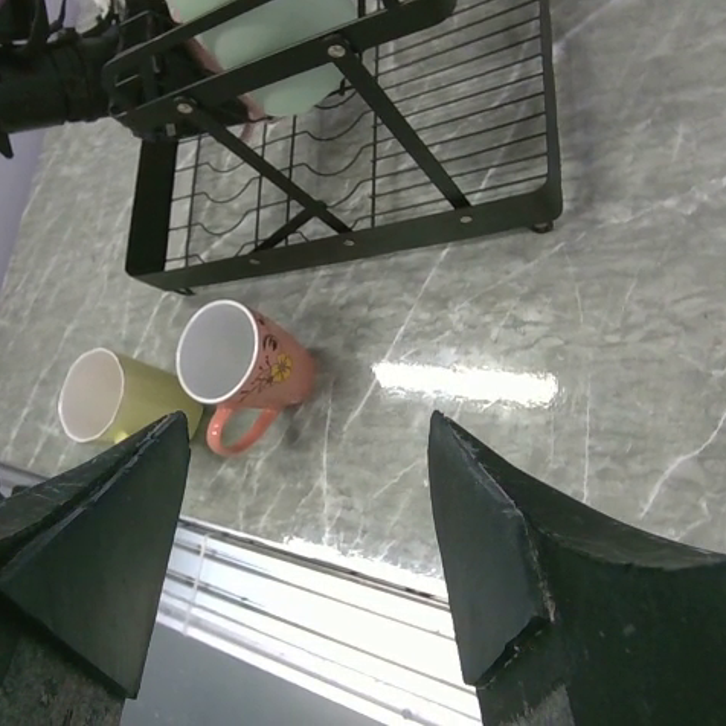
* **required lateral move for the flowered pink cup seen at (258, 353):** left
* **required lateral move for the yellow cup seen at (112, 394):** left
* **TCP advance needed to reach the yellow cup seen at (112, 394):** 23.7 centimetres
